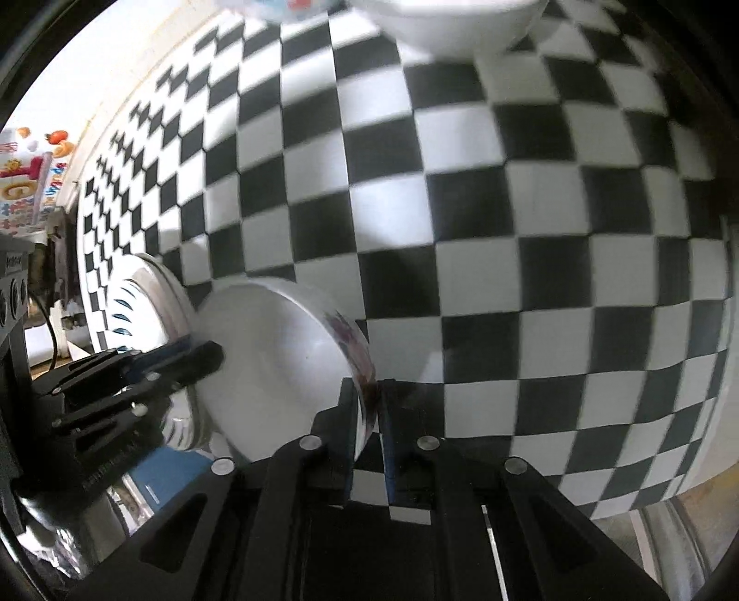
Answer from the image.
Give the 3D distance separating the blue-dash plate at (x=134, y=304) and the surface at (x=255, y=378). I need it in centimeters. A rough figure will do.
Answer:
About 20 cm.
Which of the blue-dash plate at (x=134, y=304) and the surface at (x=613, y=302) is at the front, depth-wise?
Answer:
The surface at (x=613, y=302).
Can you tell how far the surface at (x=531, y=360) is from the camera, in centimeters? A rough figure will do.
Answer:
About 14 cm.
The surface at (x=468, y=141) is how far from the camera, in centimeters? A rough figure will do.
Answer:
About 13 cm.
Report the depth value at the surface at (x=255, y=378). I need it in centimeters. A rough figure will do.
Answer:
About 16 cm.
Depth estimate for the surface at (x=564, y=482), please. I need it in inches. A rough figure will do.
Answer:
About 6 in.
